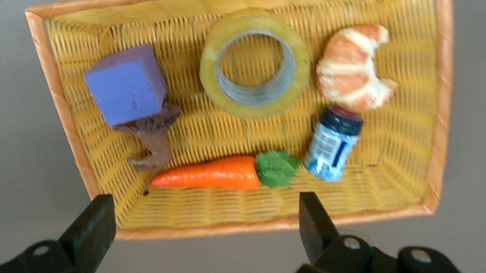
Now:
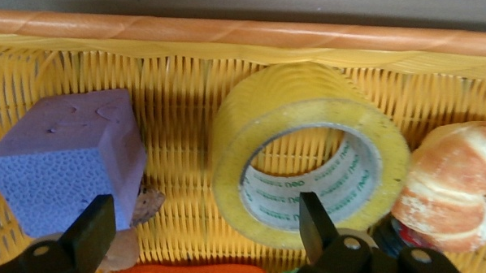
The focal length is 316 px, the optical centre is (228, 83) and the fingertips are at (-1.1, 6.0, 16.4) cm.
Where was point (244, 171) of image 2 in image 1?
[217, 67]
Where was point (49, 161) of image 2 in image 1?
[115, 72]
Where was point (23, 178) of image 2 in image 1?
[103, 84]
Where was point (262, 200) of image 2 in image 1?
[235, 93]
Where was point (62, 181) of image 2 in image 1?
[122, 83]
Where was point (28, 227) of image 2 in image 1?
[107, 117]
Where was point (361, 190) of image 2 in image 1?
[289, 74]
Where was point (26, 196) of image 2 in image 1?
[105, 96]
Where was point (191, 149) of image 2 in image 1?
[193, 77]
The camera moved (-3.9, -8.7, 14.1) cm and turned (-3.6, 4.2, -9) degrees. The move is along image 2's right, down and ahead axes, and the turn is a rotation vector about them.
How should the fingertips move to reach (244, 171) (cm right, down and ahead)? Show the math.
Match in image 1: (217, 67)
Lens distortion: small
With the camera's turn undone = (217, 67) rotated by (3.6, -4.2, 9) degrees = (198, 44)
Disparity in y = 44 - 171 = -127 px
Pixels from centre = 44 - 83 = -39 px
Depth = (focal length * move down - pixels from centre * move ahead) / disparity = (316 * (-8.7) - (-39) * 14.1) / (-127) = (-2749.2 - (-549.9)) / (-127) = -2199.3 / (-127) = 17.3 cm
Right of the camera = (x - centre x) * depth / focal length = (244 - 228) * 17.3 / 316 = 0.9 cm
Down from the camera = (y - centre y) * depth / focal length = (171 - 83) * 17.3 / 316 = 4.8 cm
From the fingertips = (right, down, depth) - fingertips = (0.9, 4.8, 17.3) - (-1.1, 6.0, 16.4) = (2.0, -1.2, 0.9) cm
Between the fingers? maybe
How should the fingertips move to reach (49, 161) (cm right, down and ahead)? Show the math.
Match in image 1: (115, 72)
Lens distortion: small
With the camera's turn undone = (115, 72) rotated by (3.6, -4.2, 9) degrees = (92, 31)
Disparity in y = 31 - 161 = -130 px
Pixels from centre = 31 - 83 = -52 px
Depth = (focal length * move down - pixels from centre * move ahead) / disparity = (316 * (-8.7) - (-52) * 14.1) / (-130) = (-2749.2 - (-733.2)) / (-130) = -2016 / (-130) = 15.5 cm
Right of the camera = (x - centre x) * depth / focal length = (49 - 228) * 15.5 / 316 = -8.8 cm
Down from the camera = (y - centre y) * depth / focal length = (161 - 83) * 15.5 / 316 = 3.8 cm
From the fingertips = (right, down, depth) - fingertips = (-8.8, 3.8, 15.5) - (-1.1, 6.0, 16.4) = (-7.7, -2.2, -0.9) cm
Between the fingers? no
